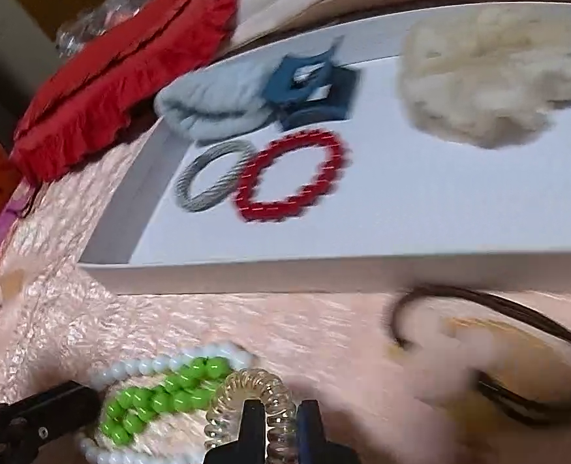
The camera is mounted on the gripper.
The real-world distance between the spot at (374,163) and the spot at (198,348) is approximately 13 cm.
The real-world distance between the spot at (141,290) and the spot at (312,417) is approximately 14 cm.
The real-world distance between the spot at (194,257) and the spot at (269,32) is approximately 26 cm.
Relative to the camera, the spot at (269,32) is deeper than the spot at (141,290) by 15 cm.
